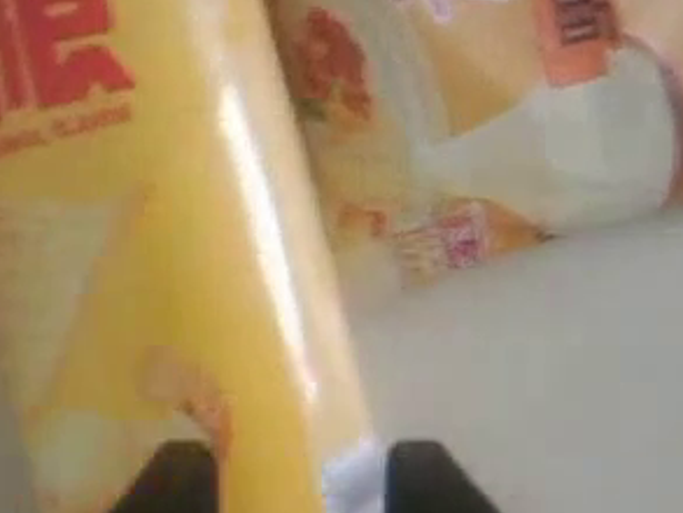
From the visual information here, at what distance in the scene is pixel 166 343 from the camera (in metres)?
0.186

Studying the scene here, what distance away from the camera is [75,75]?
18.6cm

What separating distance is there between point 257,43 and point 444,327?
9.6 centimetres

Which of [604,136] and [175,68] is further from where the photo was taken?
[604,136]

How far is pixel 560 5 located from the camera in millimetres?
242

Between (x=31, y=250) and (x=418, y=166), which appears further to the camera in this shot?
(x=418, y=166)

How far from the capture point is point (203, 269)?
7.40 inches

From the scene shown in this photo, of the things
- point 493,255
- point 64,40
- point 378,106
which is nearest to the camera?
point 64,40

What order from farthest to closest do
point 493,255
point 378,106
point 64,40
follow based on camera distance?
point 493,255, point 378,106, point 64,40

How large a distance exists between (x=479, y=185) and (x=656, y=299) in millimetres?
78

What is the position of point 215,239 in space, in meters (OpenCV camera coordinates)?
(-0.021, -0.003, 0.189)

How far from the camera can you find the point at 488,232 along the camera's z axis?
0.248m

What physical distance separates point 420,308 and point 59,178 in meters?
0.111

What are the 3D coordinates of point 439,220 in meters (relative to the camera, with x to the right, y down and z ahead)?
(0.021, -0.008, 0.243)

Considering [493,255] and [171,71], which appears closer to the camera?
[171,71]

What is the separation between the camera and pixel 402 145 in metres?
0.235

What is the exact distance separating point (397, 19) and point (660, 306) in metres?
0.114

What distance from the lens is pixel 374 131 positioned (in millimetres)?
234

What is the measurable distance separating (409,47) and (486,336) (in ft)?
0.266

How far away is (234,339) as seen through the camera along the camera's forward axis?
0.619 feet

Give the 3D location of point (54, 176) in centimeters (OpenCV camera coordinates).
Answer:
(-4.7, -1.3, 18.7)

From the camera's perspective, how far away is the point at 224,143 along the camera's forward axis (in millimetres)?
193
